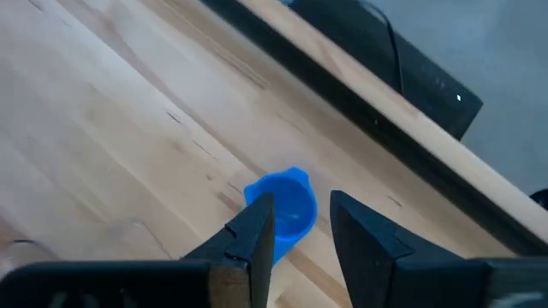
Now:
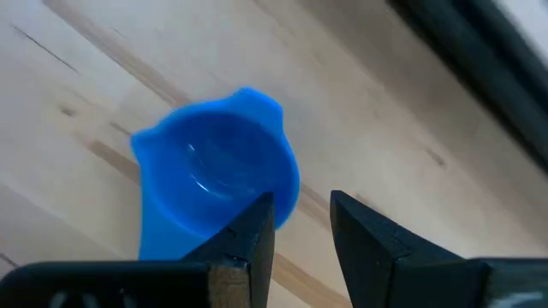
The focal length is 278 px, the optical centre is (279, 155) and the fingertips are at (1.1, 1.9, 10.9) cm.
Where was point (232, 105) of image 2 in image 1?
[288, 173]
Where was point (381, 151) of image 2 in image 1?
[363, 197]
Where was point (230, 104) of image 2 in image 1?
[287, 173]
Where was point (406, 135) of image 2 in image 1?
[375, 189]
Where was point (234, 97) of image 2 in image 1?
[287, 170]
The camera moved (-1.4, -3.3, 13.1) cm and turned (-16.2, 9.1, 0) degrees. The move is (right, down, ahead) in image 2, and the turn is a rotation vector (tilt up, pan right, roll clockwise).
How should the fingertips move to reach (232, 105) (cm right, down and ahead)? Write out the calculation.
Same point in image 1: (288, 173)
Lens distortion: small
With the camera's turn undone = (288, 173) rotated by (16.2, -9.1, 0) degrees = (243, 93)
Parallax in y = 93 − 105 = -12 px
Pixels from centre = 93 − 155 = -62 px
Depth = (focal length × move down − pixels from centre × move ahead) / parallax = (278 × (-3.3) − (-62) × 13.1) / (-12) = (-917.4 − (-812.2)) / (-12) = -105.2 / (-12) = 8.8 cm
Right of the camera = (x − centre x) × depth / focal length = (232 − 279) × 8.8 / 278 = -1.5 cm
Down from the camera = (y − centre y) × depth / focal length = (105 − 155) × 8.8 / 278 = -1.6 cm
Offset = (right, down, depth) − fingertips = (-1.5, -1.6, 8.8) − (1.1, 1.9, 10.9) = (-2.6, -3.5, -2.1) cm
Would the fingertips close on that exact spot? no
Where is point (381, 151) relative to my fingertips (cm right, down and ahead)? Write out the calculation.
Same point in image 1: (363, 197)
Lens distortion: small
With the camera's turn undone = (363, 197) rotated by (16.2, -9.1, 0) degrees = (316, 118)
Parallax in x = 316 − 381 = -65 px
Pixels from centre = 316 − 279 = 37 px
Depth = (focal length × move right − pixels from centre × move ahead) / parallax = (278 × (-1.4) − 37 × 13.1) / (-65) = (-389.2 − 484.7) / (-65) = -873.9 / (-65) = 13.4 cm
Right of the camera = (x − centre x) × depth / focal length = (381 − 279) × 13.4 / 278 = 4.9 cm
Down from the camera = (y − centre y) × depth / focal length = (151 − 155) × 13.4 / 278 = -0.2 cm
Offset = (right, down, depth) − fingertips = (4.9, -0.2, 13.4) − (1.1, 1.9, 10.9) = (3.8, -2.1, 2.5) cm
Would the fingertips close on that exact spot? no
